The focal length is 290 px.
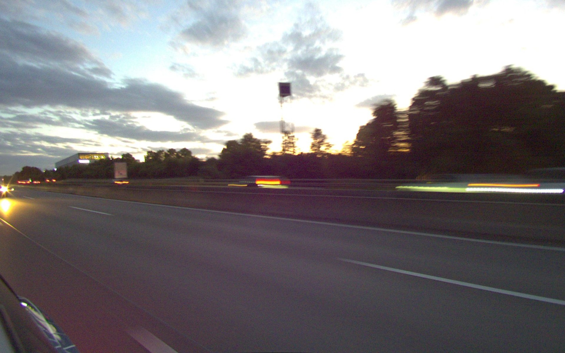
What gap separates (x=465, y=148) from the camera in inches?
1142

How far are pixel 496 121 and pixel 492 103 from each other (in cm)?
421

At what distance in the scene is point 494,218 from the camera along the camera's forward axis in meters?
7.23

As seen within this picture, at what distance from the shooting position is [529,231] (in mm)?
6696

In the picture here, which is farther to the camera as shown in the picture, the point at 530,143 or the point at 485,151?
the point at 530,143

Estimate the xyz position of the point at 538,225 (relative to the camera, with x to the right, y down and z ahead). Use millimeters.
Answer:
(5910, 1107, 6668)

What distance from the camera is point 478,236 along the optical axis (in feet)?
23.7

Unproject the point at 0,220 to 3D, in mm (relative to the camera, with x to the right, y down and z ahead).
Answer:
(-11109, 1736, 11761)

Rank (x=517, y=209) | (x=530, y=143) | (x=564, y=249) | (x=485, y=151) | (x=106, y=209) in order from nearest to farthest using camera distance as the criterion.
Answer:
(x=564, y=249) < (x=517, y=209) < (x=106, y=209) < (x=485, y=151) < (x=530, y=143)

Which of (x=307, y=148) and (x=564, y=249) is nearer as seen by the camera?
(x=564, y=249)

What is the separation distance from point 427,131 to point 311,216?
2543cm

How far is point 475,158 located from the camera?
29476 millimetres

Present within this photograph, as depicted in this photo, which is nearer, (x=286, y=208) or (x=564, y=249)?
(x=564, y=249)

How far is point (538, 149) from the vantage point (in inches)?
1219

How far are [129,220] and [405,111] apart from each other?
3021 cm

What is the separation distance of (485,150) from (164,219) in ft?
100

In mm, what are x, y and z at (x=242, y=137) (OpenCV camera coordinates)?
(-9482, -9853, 78811)

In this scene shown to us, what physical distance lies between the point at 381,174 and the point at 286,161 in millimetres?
27621

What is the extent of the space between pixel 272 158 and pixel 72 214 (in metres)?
49.9

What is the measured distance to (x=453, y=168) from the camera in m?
29.2

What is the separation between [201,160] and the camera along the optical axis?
3055 inches

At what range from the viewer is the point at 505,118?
28.2m

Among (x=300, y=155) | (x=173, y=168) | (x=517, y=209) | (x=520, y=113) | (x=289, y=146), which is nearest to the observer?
(x=517, y=209)
